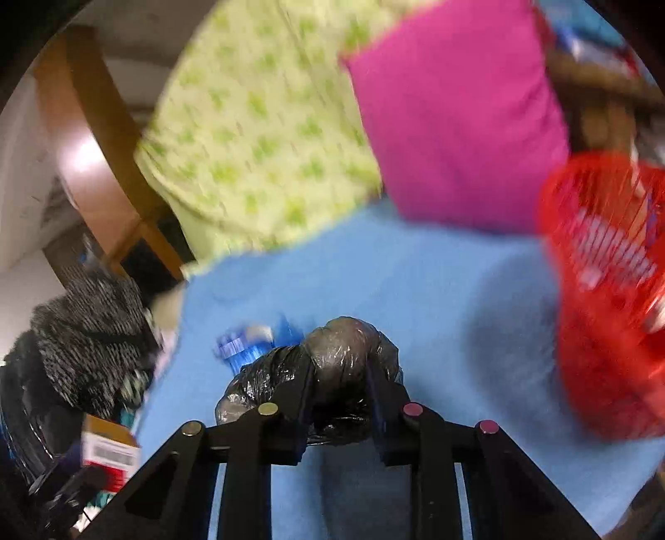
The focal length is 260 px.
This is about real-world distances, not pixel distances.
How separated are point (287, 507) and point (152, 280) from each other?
1224 millimetres

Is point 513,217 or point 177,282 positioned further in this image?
point 177,282

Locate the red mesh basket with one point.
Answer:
(611, 290)

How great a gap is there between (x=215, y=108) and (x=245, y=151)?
267mm

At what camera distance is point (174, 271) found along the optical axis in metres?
0.995

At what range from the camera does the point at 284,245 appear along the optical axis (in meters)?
0.798

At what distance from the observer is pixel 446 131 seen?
25.5 centimetres

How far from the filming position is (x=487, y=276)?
28.2 centimetres

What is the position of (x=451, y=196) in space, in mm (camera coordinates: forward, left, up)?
(322, -164, 138)

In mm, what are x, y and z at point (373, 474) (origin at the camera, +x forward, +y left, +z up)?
(177, -32, -156)

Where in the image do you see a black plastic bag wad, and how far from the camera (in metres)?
[332,366], 0.114 metres

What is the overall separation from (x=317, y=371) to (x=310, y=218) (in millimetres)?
801

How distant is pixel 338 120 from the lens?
2.476 feet

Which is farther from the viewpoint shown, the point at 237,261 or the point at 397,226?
the point at 237,261

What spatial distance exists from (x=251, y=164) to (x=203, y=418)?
36.06 inches

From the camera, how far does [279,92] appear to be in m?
0.755

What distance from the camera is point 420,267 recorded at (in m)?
0.357

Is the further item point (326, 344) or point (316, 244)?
point (316, 244)

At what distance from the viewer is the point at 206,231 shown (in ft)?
3.416
